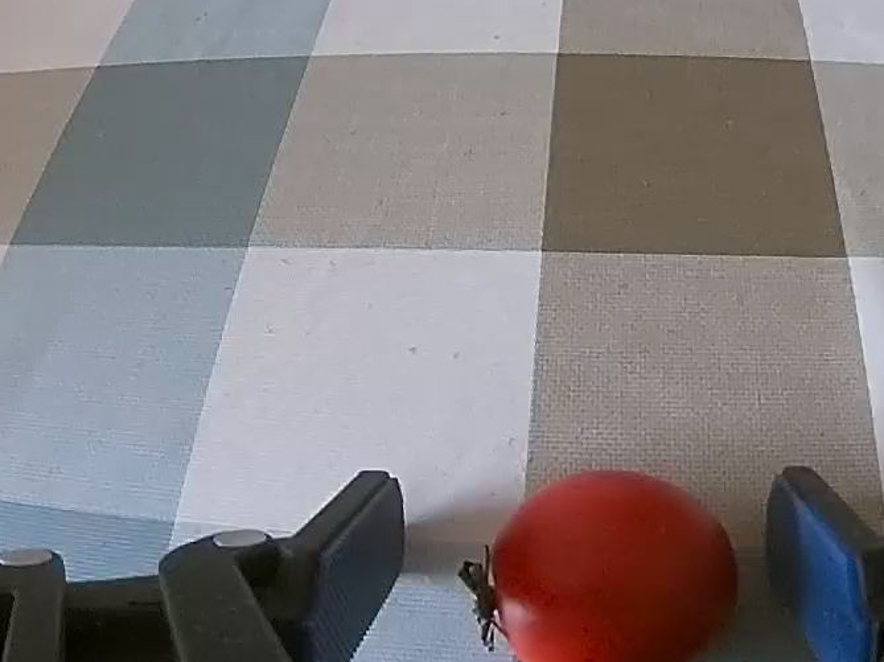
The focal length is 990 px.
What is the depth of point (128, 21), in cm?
25.2
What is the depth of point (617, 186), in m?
0.21
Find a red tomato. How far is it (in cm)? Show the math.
Position in the image: (615, 574)
Edges: (490, 580), (736, 580)
Apparent size = 736 - 490 = 246 px
Actual size: about 3.5 cm
Depth = focal length * actual size / apparent size = 990 * 3.5 / 246 = 14.1 cm
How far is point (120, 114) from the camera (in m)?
0.23
